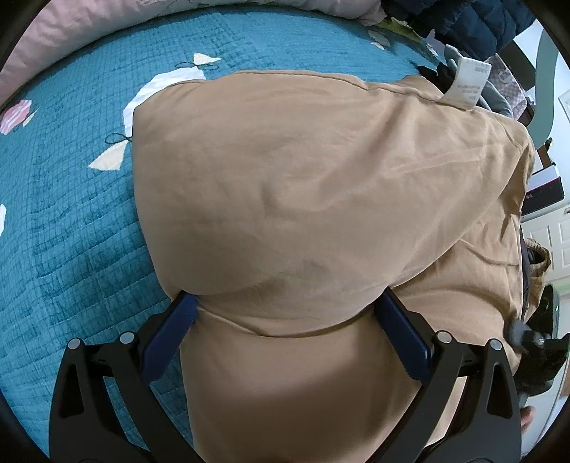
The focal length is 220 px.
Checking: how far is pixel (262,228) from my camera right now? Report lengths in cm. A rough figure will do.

The depth is 10 cm.

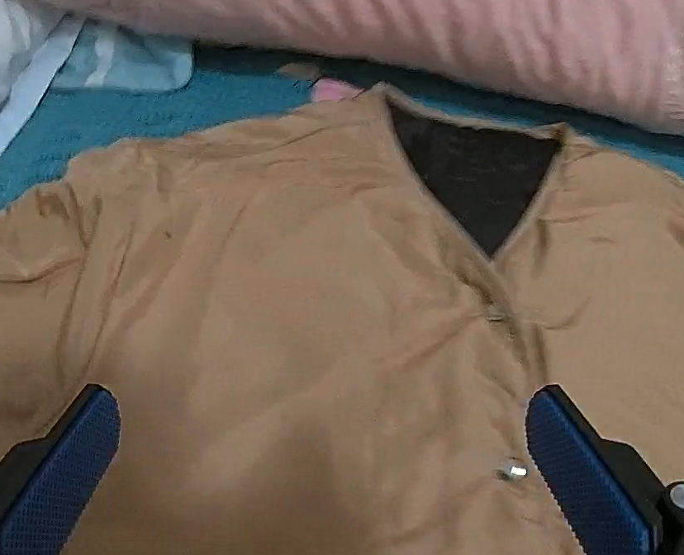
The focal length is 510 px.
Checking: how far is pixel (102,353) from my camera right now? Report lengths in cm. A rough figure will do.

The depth is 24 cm.

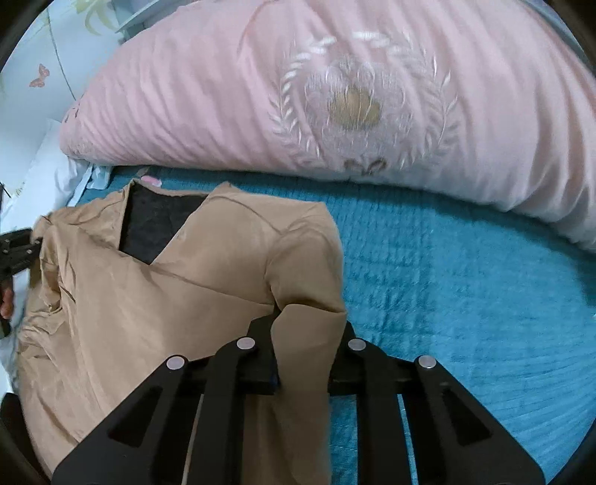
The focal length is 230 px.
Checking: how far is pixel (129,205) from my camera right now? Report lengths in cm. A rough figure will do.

The depth is 25 cm.

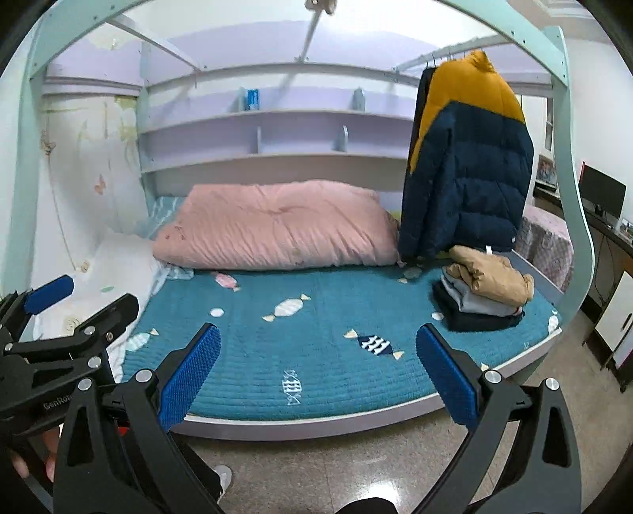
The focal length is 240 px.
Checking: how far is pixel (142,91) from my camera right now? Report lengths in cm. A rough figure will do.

The depth is 91 cm.

